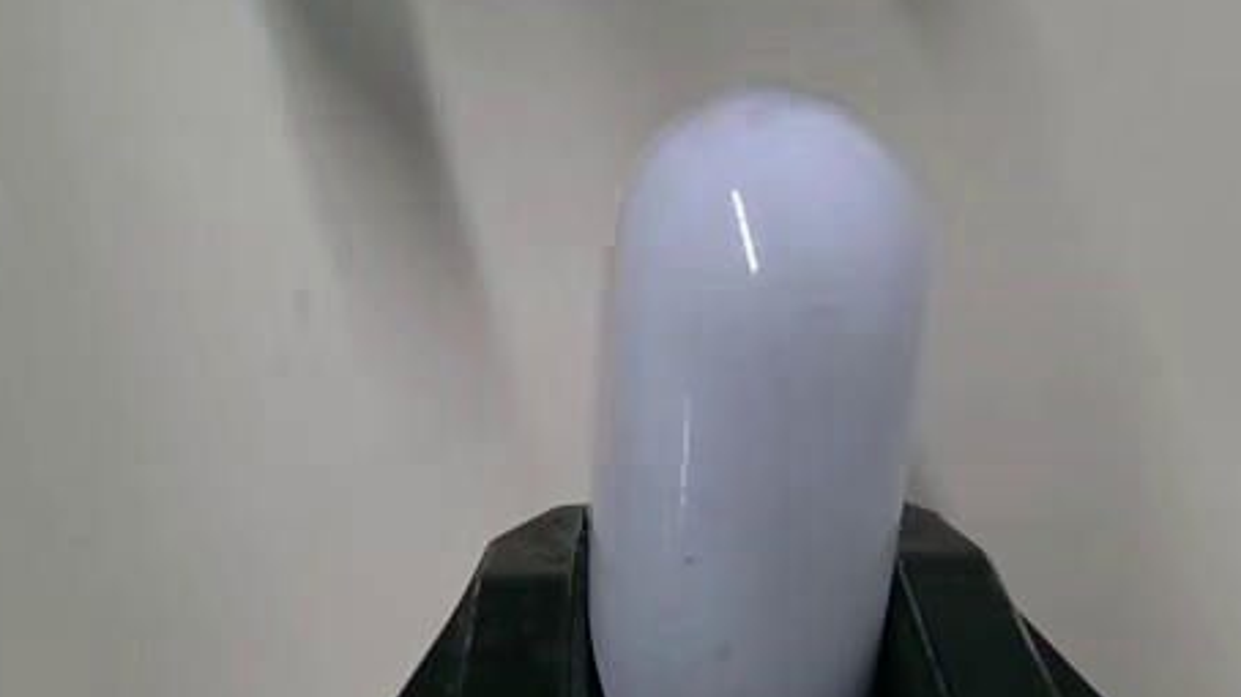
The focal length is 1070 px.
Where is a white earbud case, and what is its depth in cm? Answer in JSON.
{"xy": [761, 449], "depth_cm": 6.5}
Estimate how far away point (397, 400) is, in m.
0.144
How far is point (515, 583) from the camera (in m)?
0.074
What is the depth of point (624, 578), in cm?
7.0
